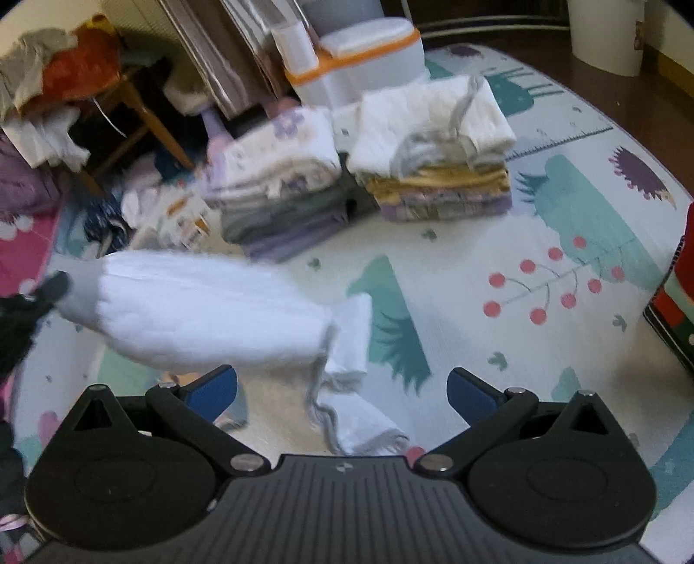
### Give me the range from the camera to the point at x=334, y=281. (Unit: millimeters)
505 millimeters

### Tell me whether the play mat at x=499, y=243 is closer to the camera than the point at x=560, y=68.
yep

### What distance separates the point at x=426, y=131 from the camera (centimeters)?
38.1 centimeters

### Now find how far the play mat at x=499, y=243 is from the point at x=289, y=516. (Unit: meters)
0.473 meters

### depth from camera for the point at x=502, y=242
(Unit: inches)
17.0 inches

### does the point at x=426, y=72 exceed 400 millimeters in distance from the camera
yep

